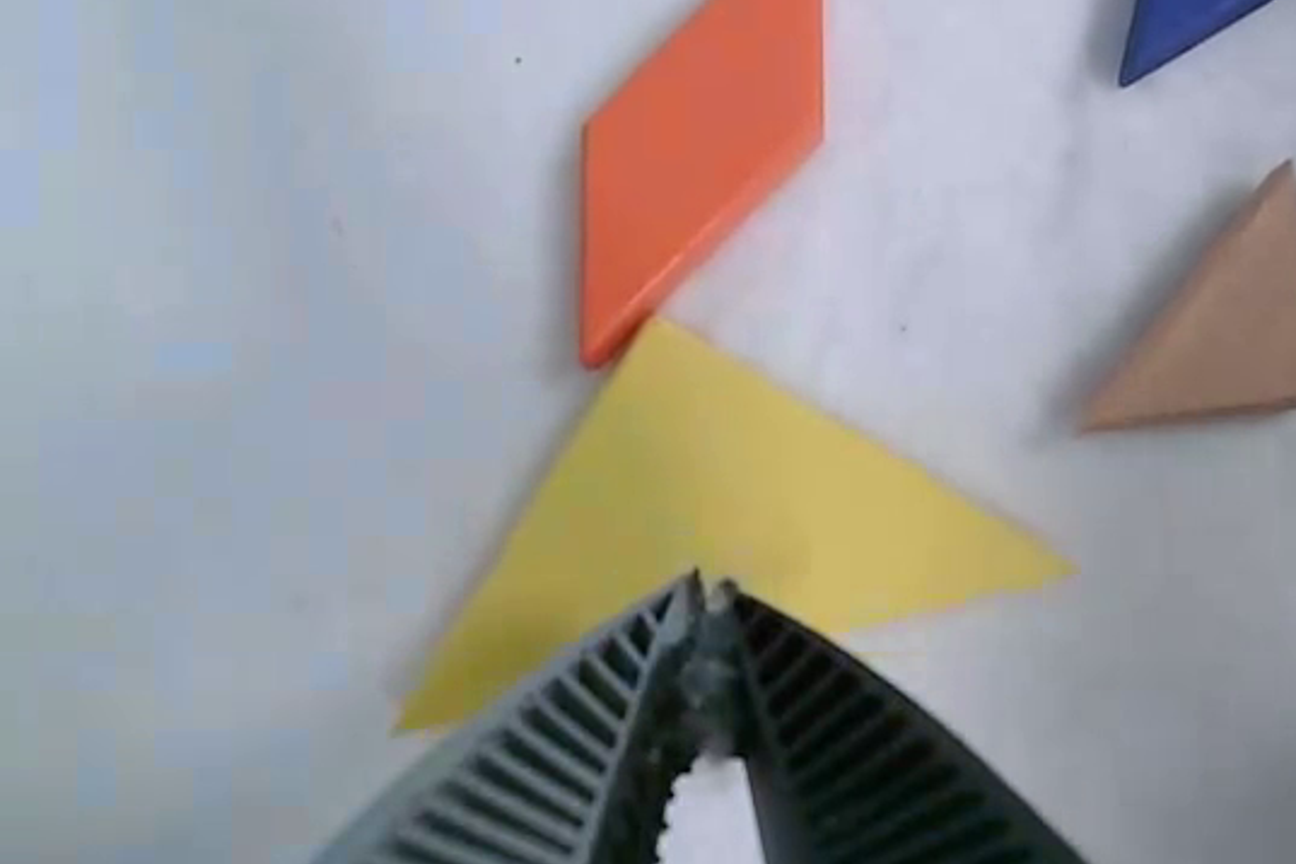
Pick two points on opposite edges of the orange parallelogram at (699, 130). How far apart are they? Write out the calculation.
Real size ≈ 2.6 cm
Edges: (636, 68), (767, 196)
Size in pixels = √((767 - 636)² + (196 - 68)²) = 183 px
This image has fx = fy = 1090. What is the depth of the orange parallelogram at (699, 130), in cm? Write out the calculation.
Distance from the camera = focal length · real size / size in pixels = 1090 · 2.6 / 183 = 15.5 cm
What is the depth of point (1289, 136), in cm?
15.4
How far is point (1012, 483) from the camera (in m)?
0.15
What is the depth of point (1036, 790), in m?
0.15
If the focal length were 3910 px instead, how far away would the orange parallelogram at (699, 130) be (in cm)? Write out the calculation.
Distance from the camera = focal length · real size / size in pixels = 3910 · 2.6 / 183 = 55.6 cm
